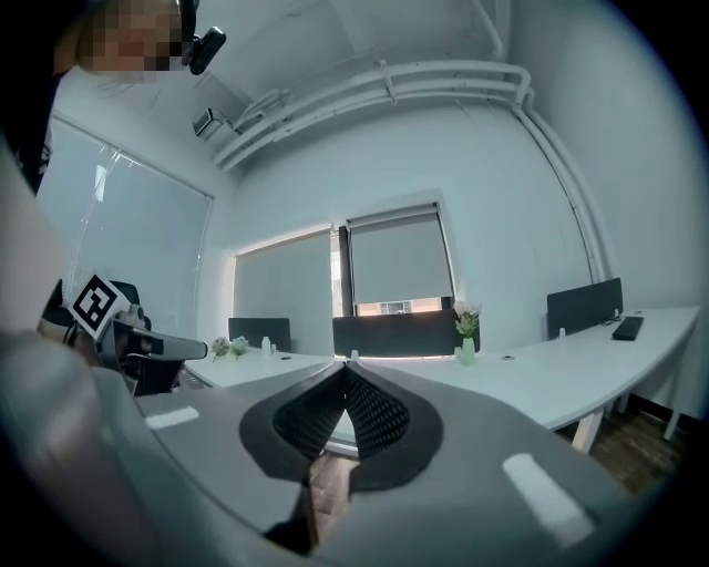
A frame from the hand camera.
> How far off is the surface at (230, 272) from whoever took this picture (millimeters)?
The depth is 1659 mm.
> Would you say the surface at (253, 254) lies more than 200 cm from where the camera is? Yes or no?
No
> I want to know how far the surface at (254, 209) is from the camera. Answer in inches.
The surface at (254, 209) sits about 60.2 in away.
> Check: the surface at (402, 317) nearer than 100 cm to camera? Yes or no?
Yes
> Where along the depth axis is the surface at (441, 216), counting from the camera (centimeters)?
Roughly 105.7 cm.
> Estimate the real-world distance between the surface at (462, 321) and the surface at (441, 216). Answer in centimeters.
Straight line: 77.0 cm.
